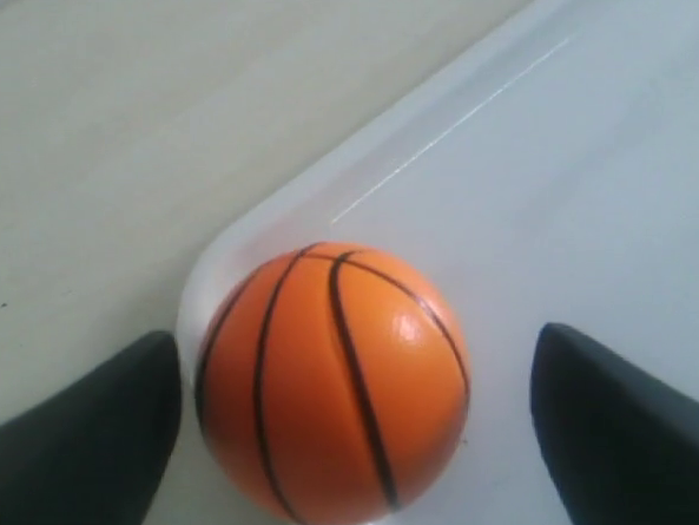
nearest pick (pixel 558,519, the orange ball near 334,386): the orange ball near 334,386
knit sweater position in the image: no knit sweater in this image
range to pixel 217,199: 0.173 m
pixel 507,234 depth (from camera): 0.176 m
